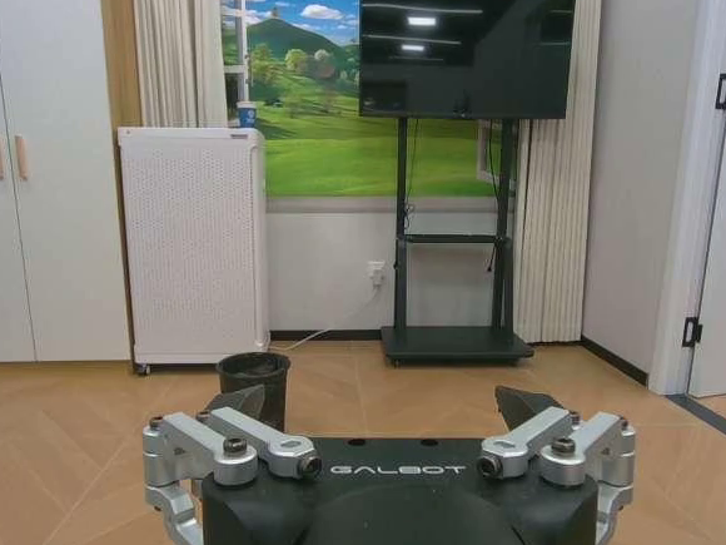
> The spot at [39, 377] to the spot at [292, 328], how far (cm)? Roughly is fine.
117 centimetres
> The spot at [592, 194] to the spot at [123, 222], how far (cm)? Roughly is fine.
222 centimetres
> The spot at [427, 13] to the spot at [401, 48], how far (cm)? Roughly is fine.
18 centimetres
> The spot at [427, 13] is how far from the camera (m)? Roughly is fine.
2.16 metres
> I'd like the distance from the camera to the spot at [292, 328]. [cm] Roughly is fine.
263 centimetres
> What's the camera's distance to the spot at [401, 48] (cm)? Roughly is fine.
218 centimetres
